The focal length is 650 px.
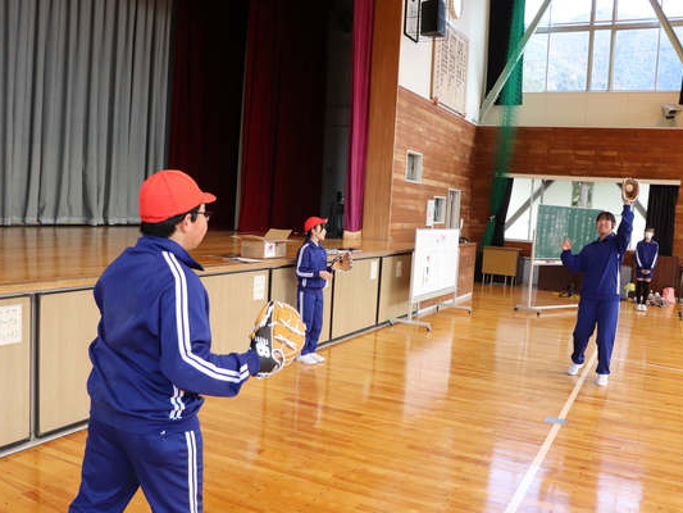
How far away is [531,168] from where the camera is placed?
14375 millimetres

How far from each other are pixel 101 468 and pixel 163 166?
10.4 m

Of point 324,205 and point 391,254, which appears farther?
point 324,205

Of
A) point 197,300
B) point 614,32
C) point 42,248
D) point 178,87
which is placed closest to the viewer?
point 197,300

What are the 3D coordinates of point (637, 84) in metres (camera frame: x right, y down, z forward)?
(6.37, -3.71, 13.76)

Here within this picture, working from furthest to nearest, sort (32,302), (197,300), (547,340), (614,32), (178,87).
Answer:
(614,32)
(178,87)
(547,340)
(32,302)
(197,300)

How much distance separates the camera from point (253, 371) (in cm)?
193

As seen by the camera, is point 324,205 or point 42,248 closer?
point 42,248

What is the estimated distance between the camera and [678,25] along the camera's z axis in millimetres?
13452

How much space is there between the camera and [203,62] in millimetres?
12303

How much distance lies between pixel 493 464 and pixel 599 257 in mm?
2780

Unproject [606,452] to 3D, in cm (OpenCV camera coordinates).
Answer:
(173, 128, 418)

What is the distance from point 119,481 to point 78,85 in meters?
9.37

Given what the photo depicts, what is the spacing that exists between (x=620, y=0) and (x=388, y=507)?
14083 mm

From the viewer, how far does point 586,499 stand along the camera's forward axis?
342cm

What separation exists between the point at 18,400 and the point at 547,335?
21.8 feet

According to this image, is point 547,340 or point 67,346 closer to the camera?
point 67,346

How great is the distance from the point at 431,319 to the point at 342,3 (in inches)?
316

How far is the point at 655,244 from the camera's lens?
12021 millimetres

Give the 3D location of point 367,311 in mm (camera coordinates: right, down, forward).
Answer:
(312, 661, 7846)

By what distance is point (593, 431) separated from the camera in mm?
4601

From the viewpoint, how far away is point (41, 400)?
3.77m

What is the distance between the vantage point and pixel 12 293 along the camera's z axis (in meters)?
3.49
